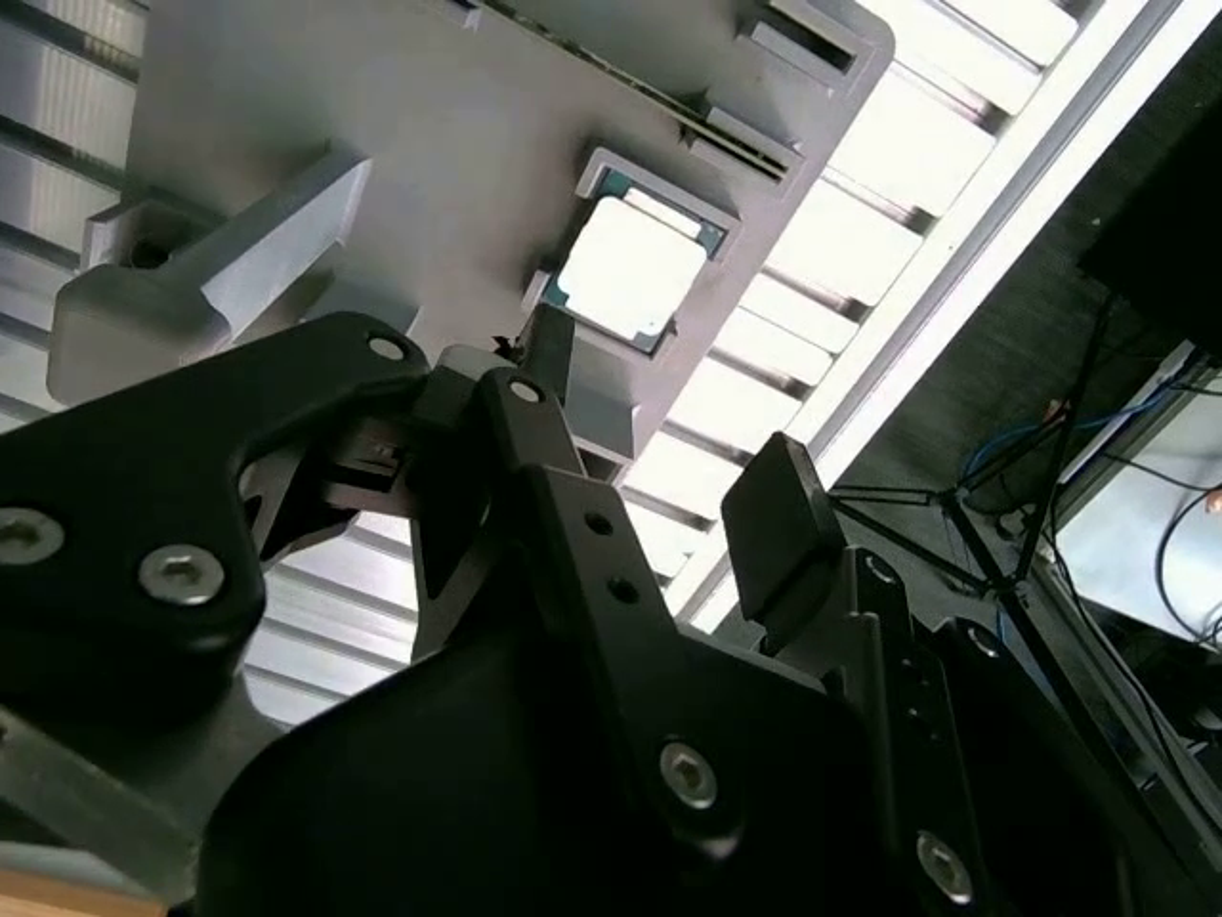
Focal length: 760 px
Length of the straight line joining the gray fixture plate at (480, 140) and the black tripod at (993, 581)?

Around 39.9 inches.

